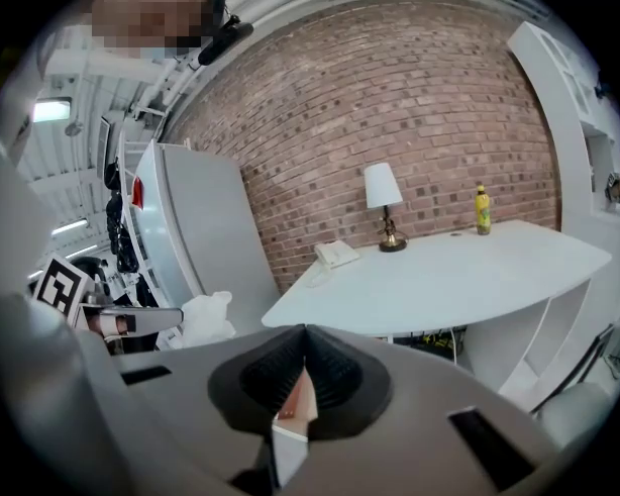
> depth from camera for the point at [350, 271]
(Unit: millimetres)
575 millimetres.
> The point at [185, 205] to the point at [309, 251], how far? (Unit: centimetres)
71.0 centimetres.
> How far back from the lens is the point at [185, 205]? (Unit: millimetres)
538 millimetres.
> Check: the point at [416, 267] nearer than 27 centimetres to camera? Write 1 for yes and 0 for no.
0
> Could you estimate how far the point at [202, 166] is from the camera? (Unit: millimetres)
625 millimetres.
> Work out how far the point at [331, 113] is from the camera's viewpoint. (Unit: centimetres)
65.8 centimetres.
